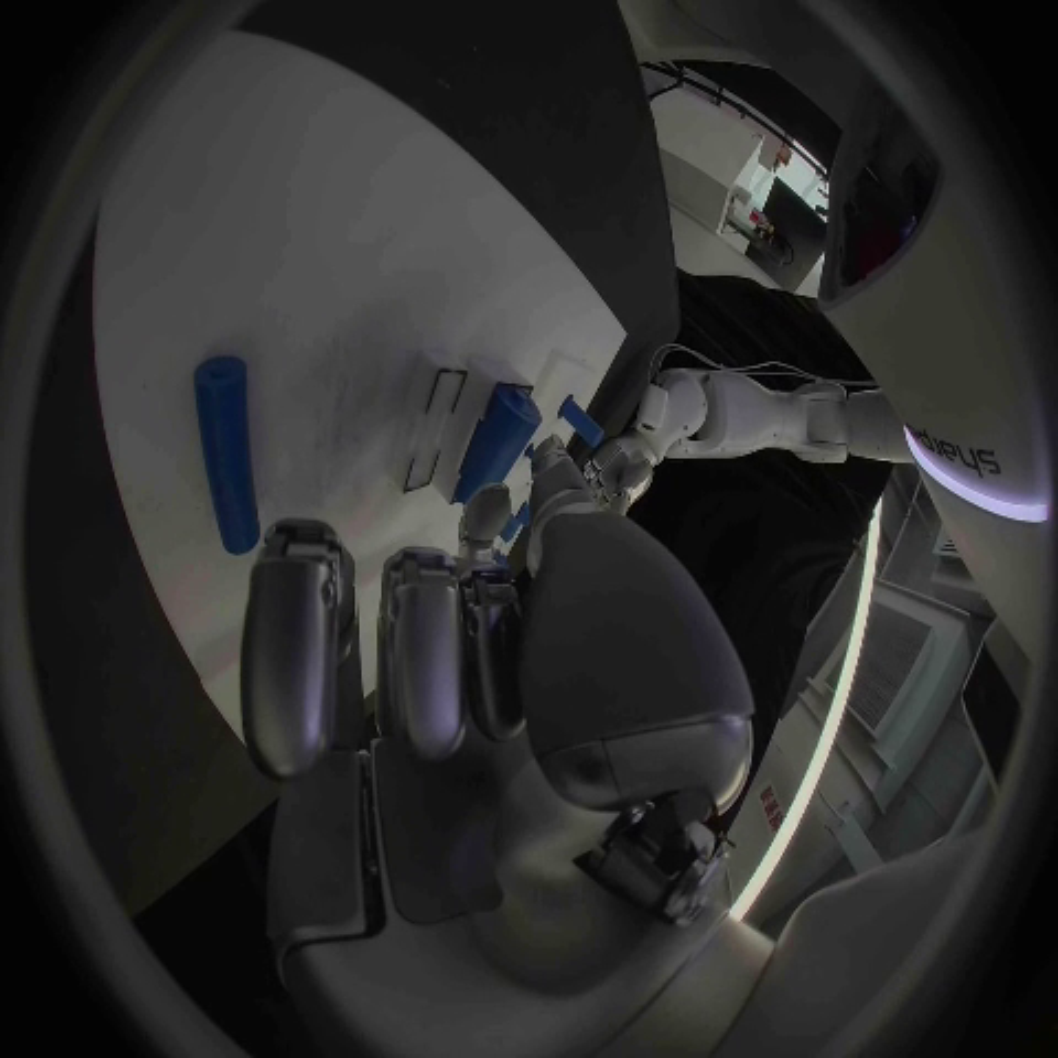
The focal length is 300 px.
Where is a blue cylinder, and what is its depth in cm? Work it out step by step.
Location: (512, 417)
Endpoints: (471, 437), (517, 459)
Span in pixels = sqrt((517 - 471)^2 + (459 - 437)^2) = 51 px
Real span: about 2.6 cm
Distance from the camera = focal length * real span / span in pixels = 300 * 2.6 / 51 = 15.3 cm
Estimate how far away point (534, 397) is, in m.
0.21
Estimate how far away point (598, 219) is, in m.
0.14
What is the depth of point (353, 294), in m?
0.07
